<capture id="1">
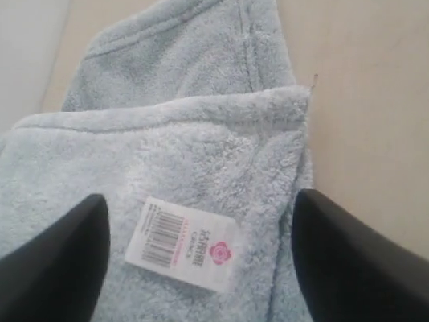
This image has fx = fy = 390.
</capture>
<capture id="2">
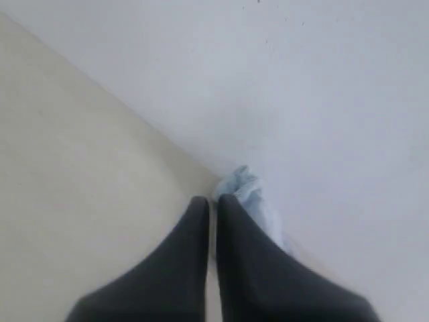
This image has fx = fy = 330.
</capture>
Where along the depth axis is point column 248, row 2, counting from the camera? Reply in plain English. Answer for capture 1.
In camera coordinates, point column 248, row 2 has a depth of 0.217 metres.
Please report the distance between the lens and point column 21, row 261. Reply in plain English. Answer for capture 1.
The photo places point column 21, row 261 at a depth of 0.076 metres.
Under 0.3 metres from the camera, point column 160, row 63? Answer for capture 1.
yes
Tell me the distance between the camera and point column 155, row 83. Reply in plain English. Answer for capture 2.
Point column 155, row 83 has a depth from the camera of 0.649 metres.
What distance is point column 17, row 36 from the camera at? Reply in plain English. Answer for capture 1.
The estimated depth of point column 17, row 36 from the camera is 0.303 metres.
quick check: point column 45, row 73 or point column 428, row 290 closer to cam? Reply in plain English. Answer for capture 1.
The nearer to the camera, of point column 45, row 73 and point column 428, row 290, is point column 428, row 290.
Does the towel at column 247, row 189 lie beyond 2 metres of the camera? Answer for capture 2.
no
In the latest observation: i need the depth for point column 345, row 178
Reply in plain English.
In camera coordinates, point column 345, row 178 has a depth of 0.726 metres.
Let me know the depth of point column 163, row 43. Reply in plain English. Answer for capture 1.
By my estimate, point column 163, row 43 is 0.255 metres from the camera.
